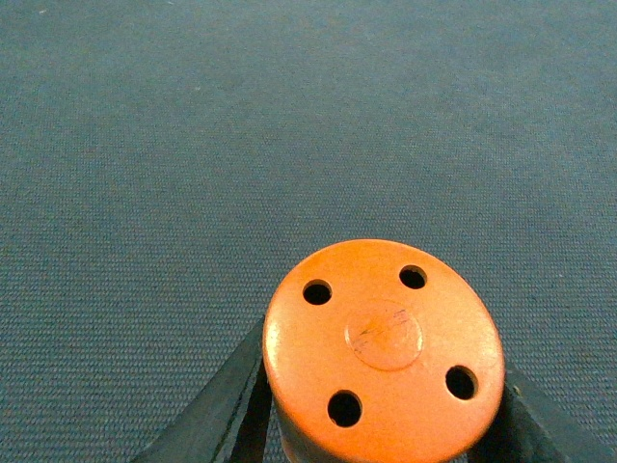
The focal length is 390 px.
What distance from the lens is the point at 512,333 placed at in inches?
6.25

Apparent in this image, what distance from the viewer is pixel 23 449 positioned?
0.125m

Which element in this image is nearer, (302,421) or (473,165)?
(302,421)

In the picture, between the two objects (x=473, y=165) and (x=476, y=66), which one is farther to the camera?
(x=476, y=66)

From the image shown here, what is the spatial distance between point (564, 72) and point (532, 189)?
0.161 meters

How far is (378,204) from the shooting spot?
0.200m

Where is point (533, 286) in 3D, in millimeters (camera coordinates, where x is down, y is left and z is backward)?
(21, -97, -173)

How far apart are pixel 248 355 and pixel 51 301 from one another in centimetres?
12.3

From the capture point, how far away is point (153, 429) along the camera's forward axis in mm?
130

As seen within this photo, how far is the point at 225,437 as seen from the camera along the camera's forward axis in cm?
6.2

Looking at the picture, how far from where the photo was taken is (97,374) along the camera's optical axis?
0.458ft

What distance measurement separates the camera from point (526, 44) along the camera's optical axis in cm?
33.7

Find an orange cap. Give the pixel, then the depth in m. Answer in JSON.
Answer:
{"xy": [383, 353], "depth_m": 0.070}

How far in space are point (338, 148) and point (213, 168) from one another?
0.239ft

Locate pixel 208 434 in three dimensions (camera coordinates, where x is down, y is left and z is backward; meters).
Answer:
(0.032, 0.018, -0.063)

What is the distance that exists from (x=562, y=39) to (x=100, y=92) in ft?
1.267

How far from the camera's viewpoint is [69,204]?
0.623 feet
